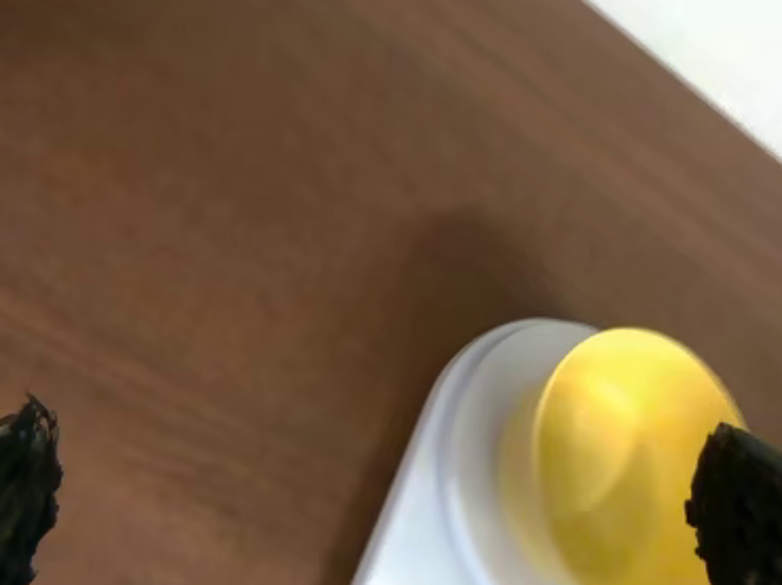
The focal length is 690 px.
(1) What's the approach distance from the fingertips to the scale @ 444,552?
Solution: About 0.128 m along the axis.
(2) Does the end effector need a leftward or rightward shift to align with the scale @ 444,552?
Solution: Right, as far as I can tell.
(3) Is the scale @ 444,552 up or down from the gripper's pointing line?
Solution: Move down.
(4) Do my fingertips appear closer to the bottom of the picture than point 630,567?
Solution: No.
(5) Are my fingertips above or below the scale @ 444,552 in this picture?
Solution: The fingertips appear above the scale @ 444,552 in the picture.
